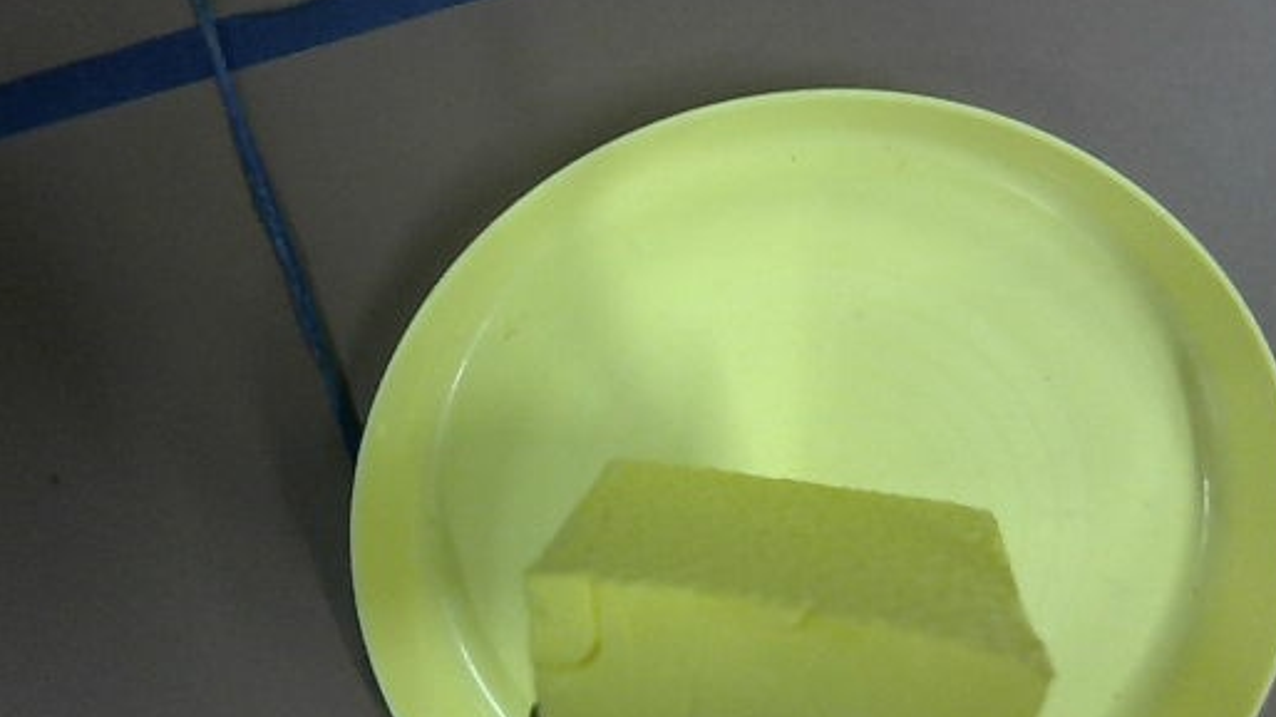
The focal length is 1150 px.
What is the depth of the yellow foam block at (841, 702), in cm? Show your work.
Physical size ≈ 5.7 cm
Opposite edges: (537, 702), (1043, 702)
Size in the image = 1043 - 537 = 506 px
Distance = focal length * physical size / size in the image = 1150 * 5.7 / 506 = 13.0 cm
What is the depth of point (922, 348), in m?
0.241
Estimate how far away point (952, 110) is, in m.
0.224
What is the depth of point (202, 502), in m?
0.258
